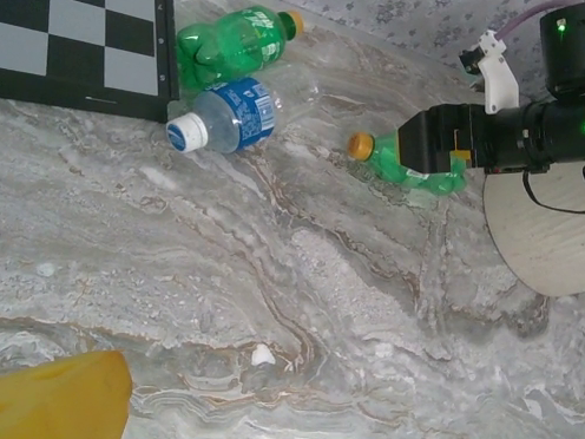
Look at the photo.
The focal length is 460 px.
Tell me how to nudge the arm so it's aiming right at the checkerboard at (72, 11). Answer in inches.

Left: 9 inches, up: 2 inches.

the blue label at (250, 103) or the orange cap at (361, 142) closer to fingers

The blue label.

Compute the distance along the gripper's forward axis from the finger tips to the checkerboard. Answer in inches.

13 inches.

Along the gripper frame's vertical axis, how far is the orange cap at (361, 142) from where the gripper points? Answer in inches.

Down: 4 inches.

